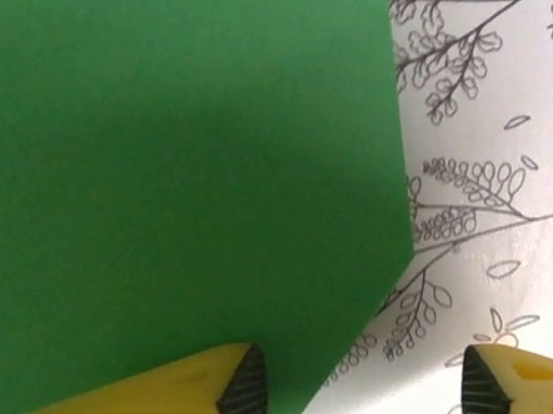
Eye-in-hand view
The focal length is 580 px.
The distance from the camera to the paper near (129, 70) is 0.088 metres.
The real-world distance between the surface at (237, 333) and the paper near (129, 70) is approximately 0.045 metres.
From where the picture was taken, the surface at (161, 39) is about 0.087 metres away.
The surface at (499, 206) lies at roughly 0.100 metres from the camera.
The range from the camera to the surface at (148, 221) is 0.094 metres.
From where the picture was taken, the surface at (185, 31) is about 0.087 metres away.
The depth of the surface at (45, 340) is 0.098 metres.
